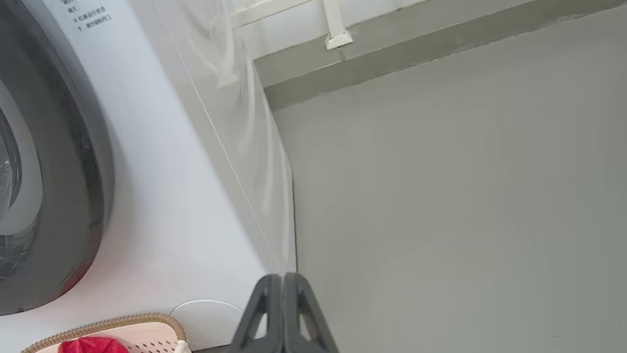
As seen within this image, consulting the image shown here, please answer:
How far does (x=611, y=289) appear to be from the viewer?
524 millimetres

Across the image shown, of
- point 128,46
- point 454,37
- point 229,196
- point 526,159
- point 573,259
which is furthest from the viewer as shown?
point 454,37

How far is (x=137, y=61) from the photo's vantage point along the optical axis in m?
0.344

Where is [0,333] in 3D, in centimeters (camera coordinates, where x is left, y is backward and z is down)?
(45.1, -52.1, 22.1)

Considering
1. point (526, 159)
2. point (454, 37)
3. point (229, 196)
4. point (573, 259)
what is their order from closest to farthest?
point (229, 196) < point (573, 259) < point (526, 159) < point (454, 37)

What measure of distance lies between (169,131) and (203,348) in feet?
1.131

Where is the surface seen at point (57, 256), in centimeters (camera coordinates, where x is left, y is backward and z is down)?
(27.2, -40.6, 8.2)

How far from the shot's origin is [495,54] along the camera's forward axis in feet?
3.676

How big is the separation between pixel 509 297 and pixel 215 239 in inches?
15.38

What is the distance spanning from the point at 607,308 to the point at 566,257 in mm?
89

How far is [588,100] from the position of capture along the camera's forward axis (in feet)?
2.806

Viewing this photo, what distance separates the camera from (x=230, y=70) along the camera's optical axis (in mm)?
586

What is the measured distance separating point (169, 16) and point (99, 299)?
345 millimetres

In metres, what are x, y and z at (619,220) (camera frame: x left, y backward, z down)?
(-0.423, -0.608, 0.063)

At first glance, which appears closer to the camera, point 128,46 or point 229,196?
point 128,46

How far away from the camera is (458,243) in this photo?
0.649 m

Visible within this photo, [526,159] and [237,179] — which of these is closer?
[237,179]

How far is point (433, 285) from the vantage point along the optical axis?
59.6 centimetres

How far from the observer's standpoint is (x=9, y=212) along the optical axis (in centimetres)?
40.1

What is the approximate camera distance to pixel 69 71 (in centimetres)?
32.3

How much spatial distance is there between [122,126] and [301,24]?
3.368 feet

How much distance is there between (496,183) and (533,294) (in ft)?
0.784

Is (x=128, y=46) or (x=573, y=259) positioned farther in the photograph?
(x=573, y=259)
